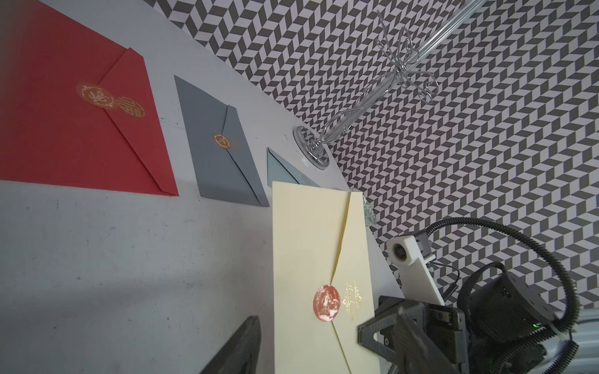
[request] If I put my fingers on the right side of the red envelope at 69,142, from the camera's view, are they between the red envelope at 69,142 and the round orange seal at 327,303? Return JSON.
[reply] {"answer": "yes"}
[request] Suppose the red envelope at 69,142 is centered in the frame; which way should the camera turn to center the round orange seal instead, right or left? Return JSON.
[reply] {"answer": "right"}
